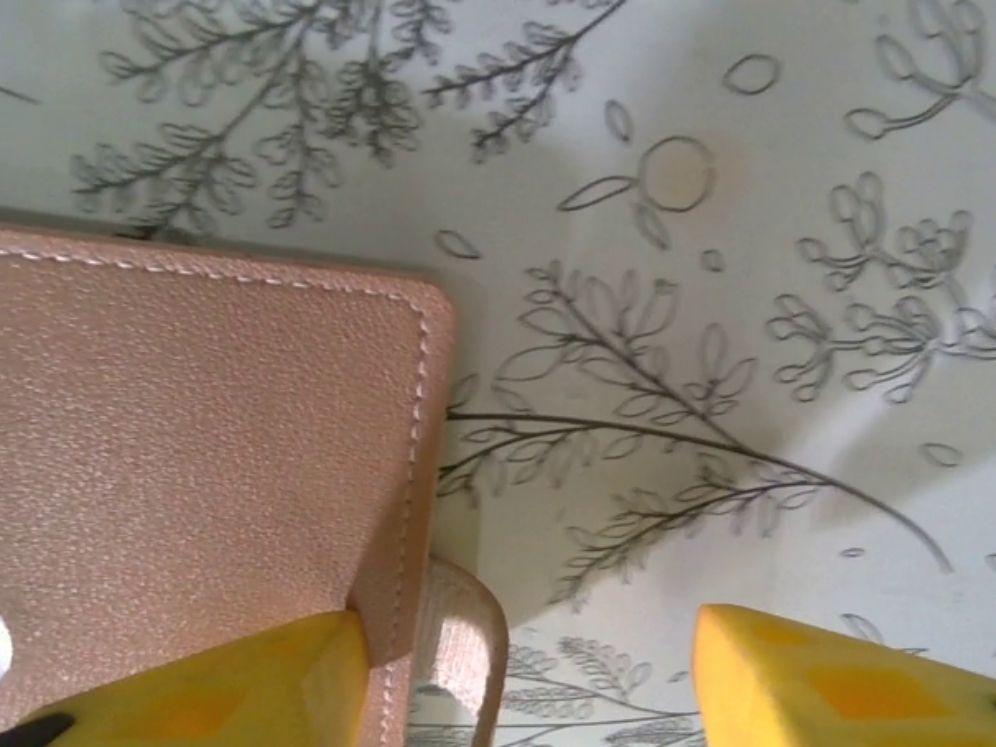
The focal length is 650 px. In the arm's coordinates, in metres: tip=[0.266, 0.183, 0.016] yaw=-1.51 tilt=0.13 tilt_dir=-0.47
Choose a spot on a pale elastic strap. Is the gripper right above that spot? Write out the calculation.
Pale elastic strap: at (463, 637)
Spot straight below the gripper: (526, 613)
Error right in the picture ≈ -0.010 m
Error up in the picture ≈ -0.001 m
Picture right, in the arm's axes = (cos(yaw), sin(yaw)) = (cos(-1.51), sin(-1.51)) = (0.061, -0.998)
Picture up, in the arm's axes = (-sin(yaw), cos(yaw)) = (0.998, 0.061)
Move = error right * picture right + error up * picture up = -0.010 * (0.061, -0.998) + (-0.001) * (0.998, 0.061) = (-0.002, 0.010) m
New position = tip + move = (0.266, 0.183) + (-0.002, 0.010) = (0.264, 0.193) m
Length of the move = sqrt((-0.002)^2 + 0.010^2) = 0.010 m
Lined up (within 0.02 m)? 0.010 < 0.02, so yes
